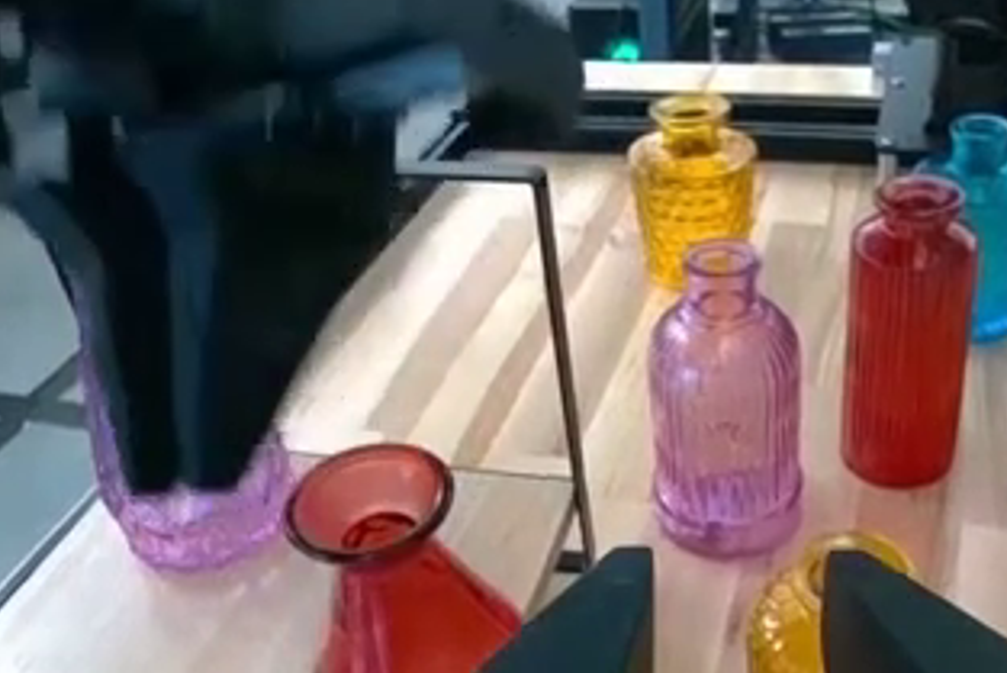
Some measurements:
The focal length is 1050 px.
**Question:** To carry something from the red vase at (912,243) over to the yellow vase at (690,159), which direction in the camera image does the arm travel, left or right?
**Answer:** left

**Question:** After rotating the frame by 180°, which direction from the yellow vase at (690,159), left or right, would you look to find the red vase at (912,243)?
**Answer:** left

